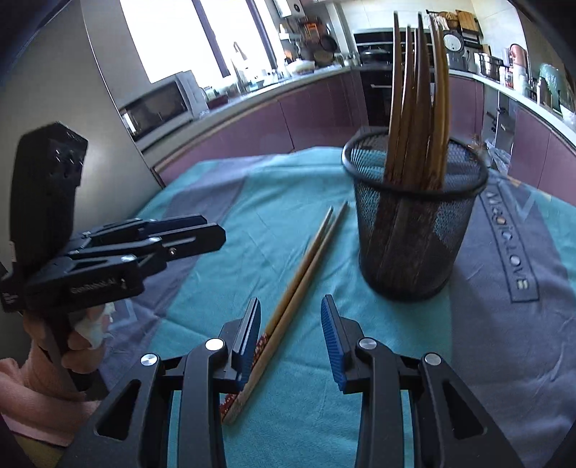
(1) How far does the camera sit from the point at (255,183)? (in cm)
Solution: 30.8 centimeters
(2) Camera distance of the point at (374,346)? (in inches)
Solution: 2.9 inches
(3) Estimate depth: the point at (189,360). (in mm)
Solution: 66 millimeters
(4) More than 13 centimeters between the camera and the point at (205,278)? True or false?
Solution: True
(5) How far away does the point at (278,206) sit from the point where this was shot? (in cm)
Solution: 26.6 centimeters
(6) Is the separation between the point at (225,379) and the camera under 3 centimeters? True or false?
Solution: False
